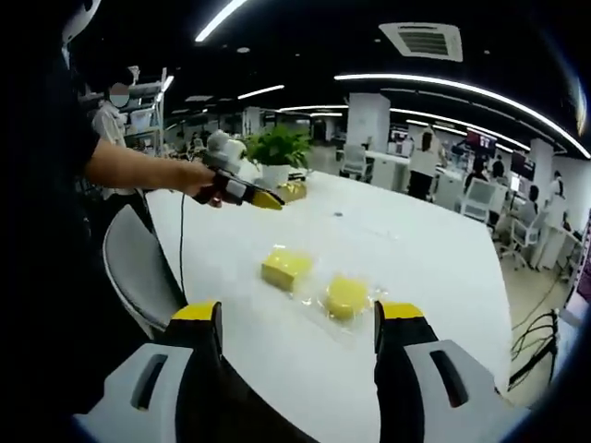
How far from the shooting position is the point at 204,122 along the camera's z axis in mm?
4829

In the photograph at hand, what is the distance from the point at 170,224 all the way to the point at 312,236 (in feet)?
1.738

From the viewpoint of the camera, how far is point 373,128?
4.796 meters

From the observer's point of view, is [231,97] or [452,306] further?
[231,97]

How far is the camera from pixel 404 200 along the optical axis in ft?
3.155

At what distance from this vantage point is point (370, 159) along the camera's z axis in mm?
3167

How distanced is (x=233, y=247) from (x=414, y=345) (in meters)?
0.523

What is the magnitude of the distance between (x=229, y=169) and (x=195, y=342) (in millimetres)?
325

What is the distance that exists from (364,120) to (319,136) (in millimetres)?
1438

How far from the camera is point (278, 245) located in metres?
0.547

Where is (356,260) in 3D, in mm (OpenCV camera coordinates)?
(156, 110, 486)

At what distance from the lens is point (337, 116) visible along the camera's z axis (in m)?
5.228

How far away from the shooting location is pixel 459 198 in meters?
2.028

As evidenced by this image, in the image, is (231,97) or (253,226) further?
(231,97)

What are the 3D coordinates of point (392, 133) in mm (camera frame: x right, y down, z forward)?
(3049, -2715, 5265)

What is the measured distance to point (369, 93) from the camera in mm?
4482

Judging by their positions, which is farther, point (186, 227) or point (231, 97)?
point (231, 97)
